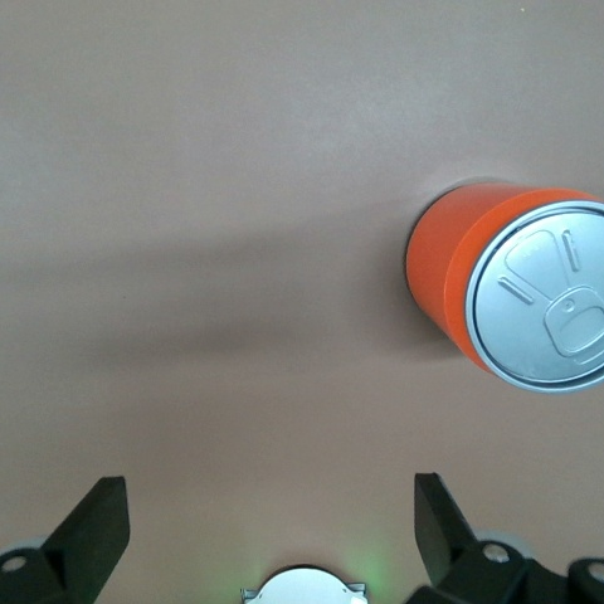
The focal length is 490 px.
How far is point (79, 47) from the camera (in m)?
0.53
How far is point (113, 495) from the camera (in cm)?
14.0
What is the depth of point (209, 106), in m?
0.55
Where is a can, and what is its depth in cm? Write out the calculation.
Location: (542, 282)
Opposite edges: (487, 369), (579, 191)
Size in the image = sqrt((579 - 487)^2 + (369 - 191)^2) = 200 px
True size ≈ 16.1 cm
Depth = focal length * true size / size in the image = 490 * 16.1 / 200 = 39.4 cm
